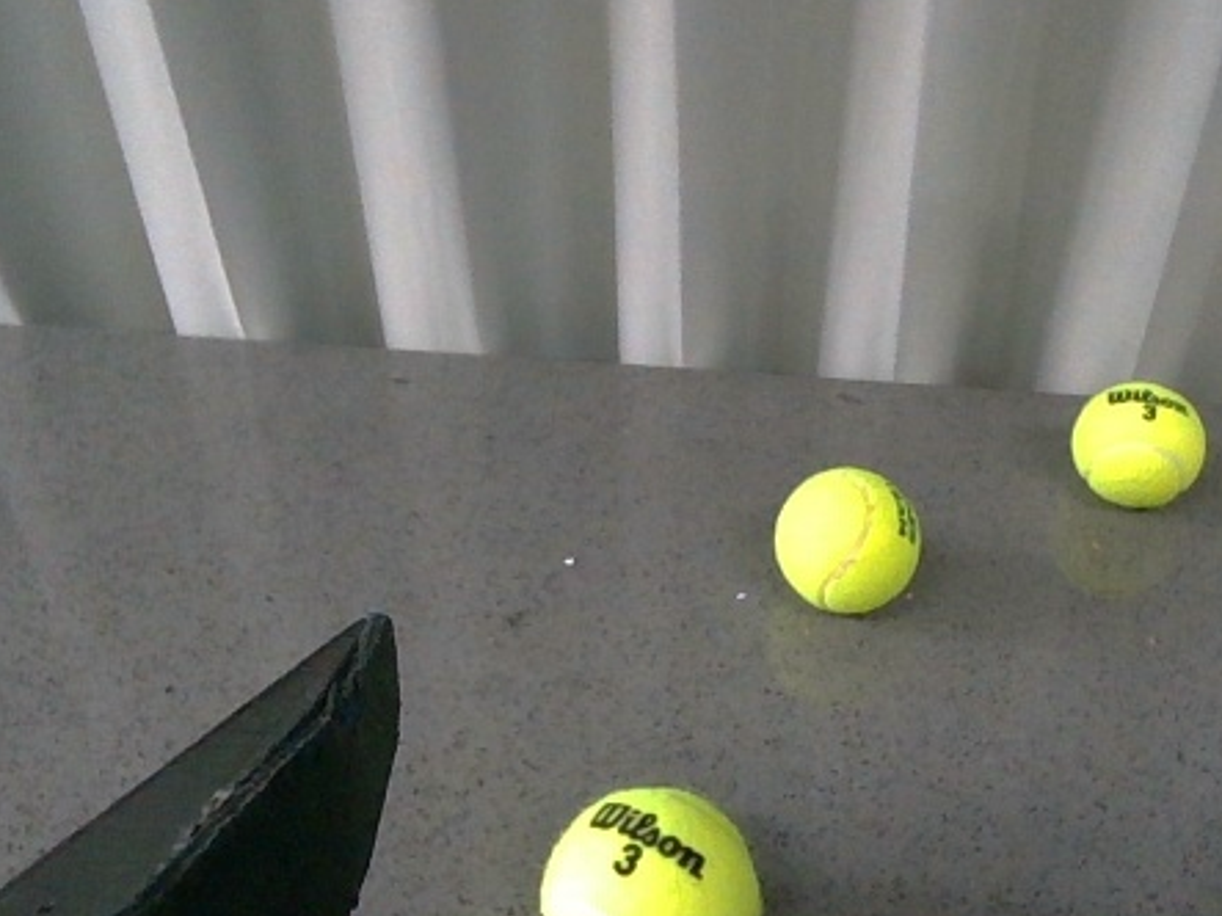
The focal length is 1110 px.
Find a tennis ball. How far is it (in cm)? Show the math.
Location: (649, 884)
Endpoints: (542, 903), (759, 903)
Span in the image = 759 - 542 = 217 px
True span ≈ 6.6 cm
Distance = focal length × true span / span in the image = 1110 × 6.6 / 217 = 33.8 cm
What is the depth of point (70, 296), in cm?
75.7
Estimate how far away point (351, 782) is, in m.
0.088
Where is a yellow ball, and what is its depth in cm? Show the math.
Location: (1140, 431)
Endpoints: (1093, 398), (1185, 490)
Span in the image = √((1185 - 1093)² + (490 - 398)²) = 130 px
True span ≈ 6.8 cm
Distance = focal length × true span / span in the image = 1110 × 6.8 / 130 = 58.1 cm
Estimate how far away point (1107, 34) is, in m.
0.607
